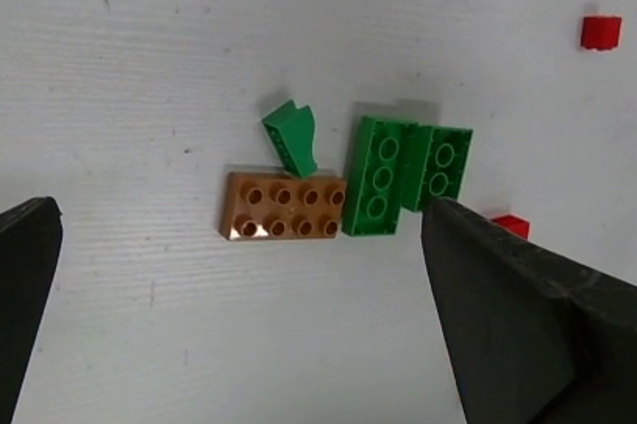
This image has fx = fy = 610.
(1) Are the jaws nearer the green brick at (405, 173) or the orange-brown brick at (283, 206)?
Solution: The orange-brown brick
